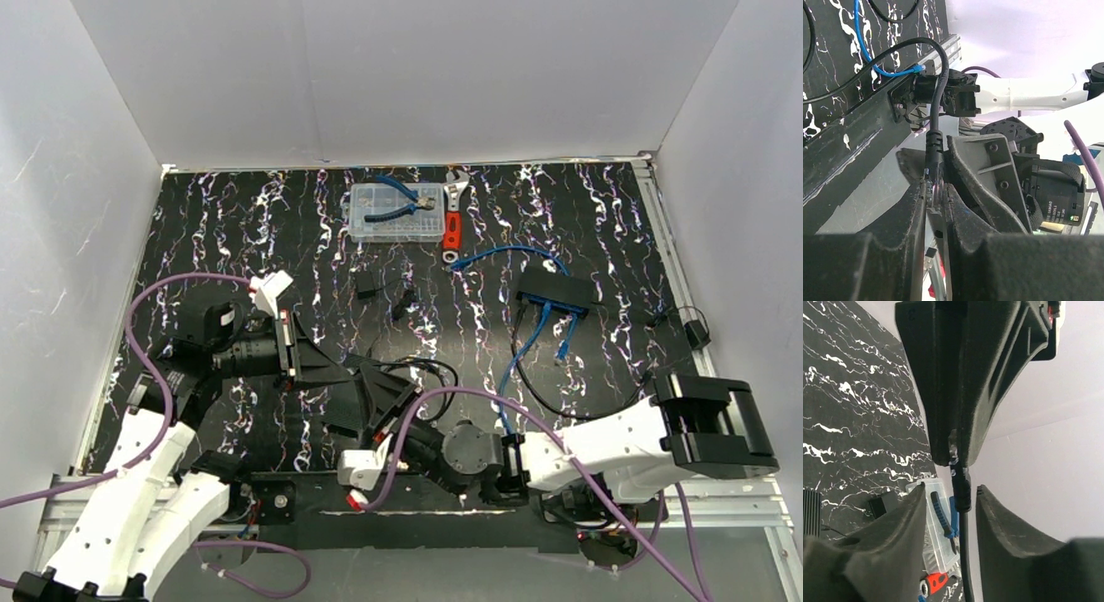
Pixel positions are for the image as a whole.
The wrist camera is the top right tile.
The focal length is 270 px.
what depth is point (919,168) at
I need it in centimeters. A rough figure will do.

16 centimeters

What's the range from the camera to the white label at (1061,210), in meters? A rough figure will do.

0.28 meters

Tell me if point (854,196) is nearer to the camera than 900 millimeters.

yes

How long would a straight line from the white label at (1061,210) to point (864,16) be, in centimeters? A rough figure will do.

39 centimeters

